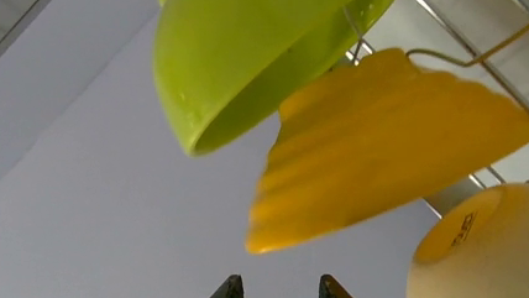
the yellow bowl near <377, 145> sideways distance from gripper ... Right: 0.032 m.
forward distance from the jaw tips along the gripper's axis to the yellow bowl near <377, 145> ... 0.044 m.
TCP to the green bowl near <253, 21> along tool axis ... 0.067 m.
